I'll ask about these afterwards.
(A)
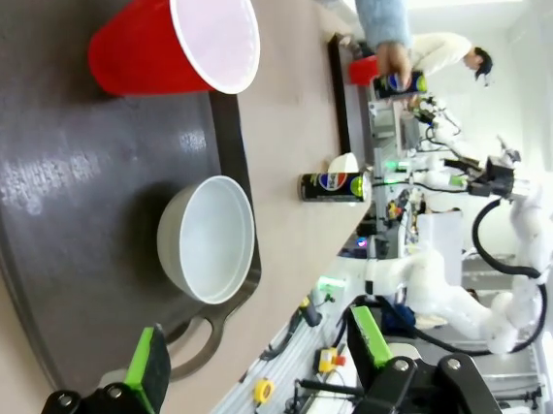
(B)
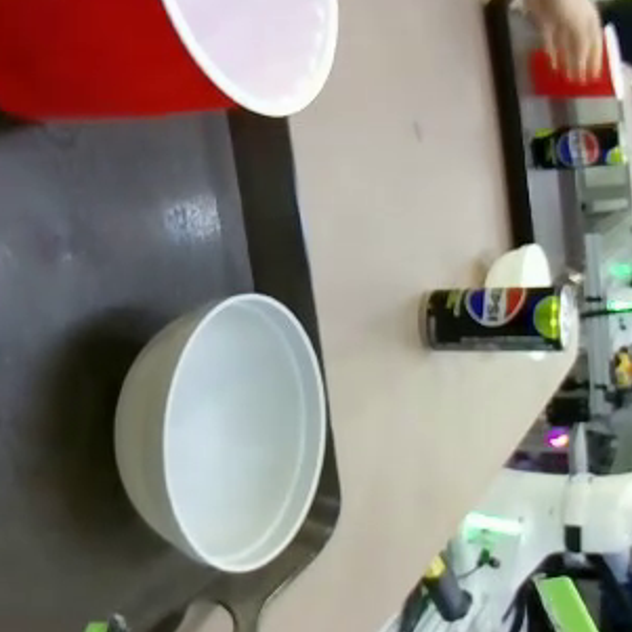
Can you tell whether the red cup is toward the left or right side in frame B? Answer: left
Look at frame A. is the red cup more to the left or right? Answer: left
